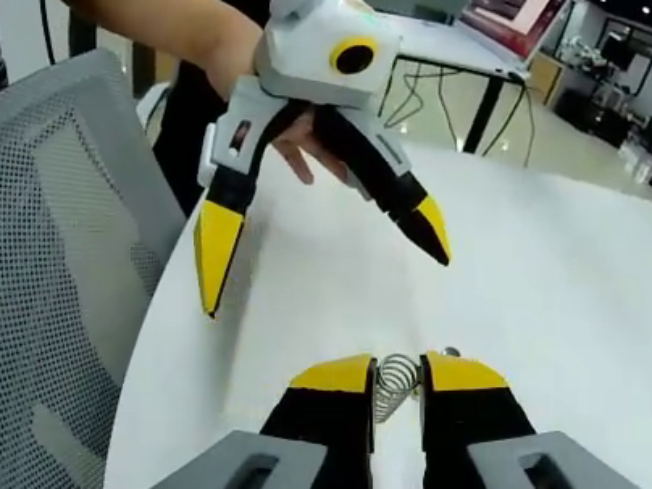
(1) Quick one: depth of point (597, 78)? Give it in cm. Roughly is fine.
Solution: I'd estimate 311 cm.
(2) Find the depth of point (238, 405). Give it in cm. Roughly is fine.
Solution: Approximately 20 cm.
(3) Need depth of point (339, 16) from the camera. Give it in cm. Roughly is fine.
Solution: Around 15 cm.
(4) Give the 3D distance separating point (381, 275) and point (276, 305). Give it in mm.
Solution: The distance is about 96 mm.
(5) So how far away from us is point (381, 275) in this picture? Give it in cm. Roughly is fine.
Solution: 29 cm from the camera.
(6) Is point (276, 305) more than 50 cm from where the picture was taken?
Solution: no
